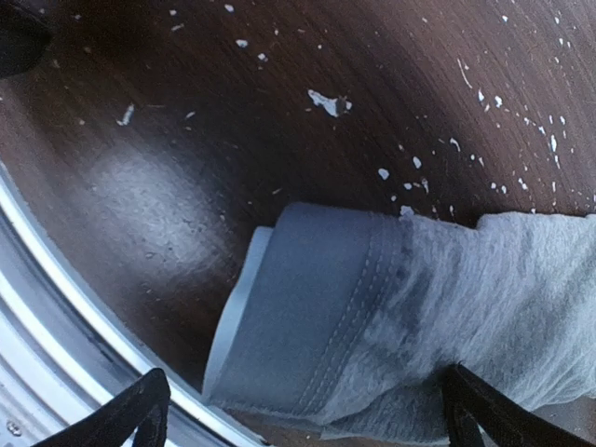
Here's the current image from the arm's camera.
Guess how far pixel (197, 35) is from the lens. 8.7 centimeters
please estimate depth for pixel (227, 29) 8.8 centimeters
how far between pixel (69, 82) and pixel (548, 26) 21.0 centimeters
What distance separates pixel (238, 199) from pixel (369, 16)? 7.8 centimeters
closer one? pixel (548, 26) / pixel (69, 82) pixel (69, 82)
